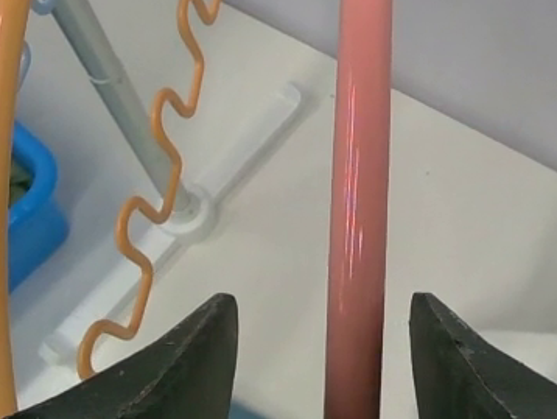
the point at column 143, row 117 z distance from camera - 463 mm.
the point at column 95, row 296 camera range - 602 mm.
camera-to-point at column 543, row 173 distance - 629 mm.
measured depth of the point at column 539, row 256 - 592 mm.
